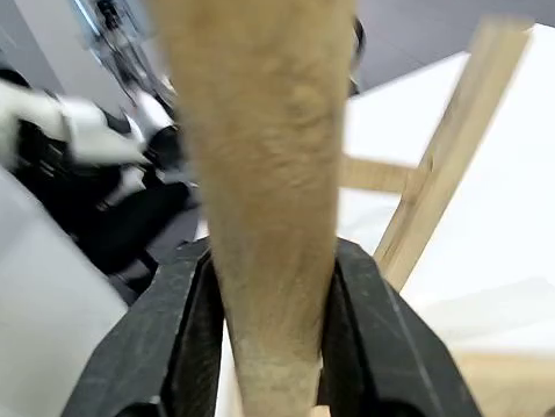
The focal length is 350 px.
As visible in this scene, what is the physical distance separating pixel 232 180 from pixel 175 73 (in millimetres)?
18

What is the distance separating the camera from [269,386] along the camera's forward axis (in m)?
0.089

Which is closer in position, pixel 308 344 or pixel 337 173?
pixel 337 173

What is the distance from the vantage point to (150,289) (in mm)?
69

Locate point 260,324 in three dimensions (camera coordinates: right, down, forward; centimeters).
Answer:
(-0.4, 2.5, 7.5)

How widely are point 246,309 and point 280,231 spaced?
2.1 cm

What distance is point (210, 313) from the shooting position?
0.246 ft

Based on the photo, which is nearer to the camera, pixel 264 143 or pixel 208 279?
pixel 264 143

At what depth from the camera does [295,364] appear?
0.084 metres

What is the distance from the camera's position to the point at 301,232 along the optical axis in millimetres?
63

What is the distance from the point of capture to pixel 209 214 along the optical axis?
61mm

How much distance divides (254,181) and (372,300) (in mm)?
31

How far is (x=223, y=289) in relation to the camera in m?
0.072

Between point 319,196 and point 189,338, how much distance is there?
0.109 ft

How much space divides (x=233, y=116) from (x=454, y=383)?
5.4 centimetres

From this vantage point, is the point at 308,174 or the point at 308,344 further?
the point at 308,344

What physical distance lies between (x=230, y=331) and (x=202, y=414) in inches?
0.70

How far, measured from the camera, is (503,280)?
317 millimetres

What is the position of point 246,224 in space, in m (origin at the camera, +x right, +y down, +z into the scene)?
(-0.005, 0.003, 0.061)

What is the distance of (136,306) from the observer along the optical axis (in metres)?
0.065

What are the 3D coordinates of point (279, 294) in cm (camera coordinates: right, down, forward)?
(0.0, 1.7, 7.0)
